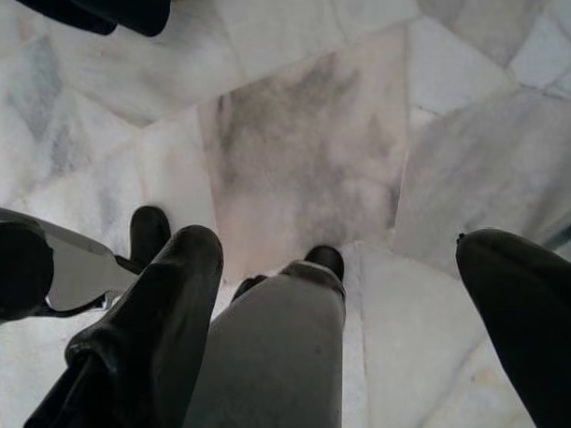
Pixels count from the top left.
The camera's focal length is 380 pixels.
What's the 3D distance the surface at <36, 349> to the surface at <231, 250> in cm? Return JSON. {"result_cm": 40.7}
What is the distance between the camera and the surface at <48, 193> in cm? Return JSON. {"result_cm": 68.2}
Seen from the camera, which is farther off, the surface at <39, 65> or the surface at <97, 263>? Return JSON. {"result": "surface at <39, 65>"}
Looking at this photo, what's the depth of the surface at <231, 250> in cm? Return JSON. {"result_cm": 63.8}
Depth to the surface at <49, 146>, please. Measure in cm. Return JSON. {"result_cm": 68.2}
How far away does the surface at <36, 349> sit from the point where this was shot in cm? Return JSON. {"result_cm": 68.3}
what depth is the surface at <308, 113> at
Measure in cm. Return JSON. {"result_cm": 62.3}
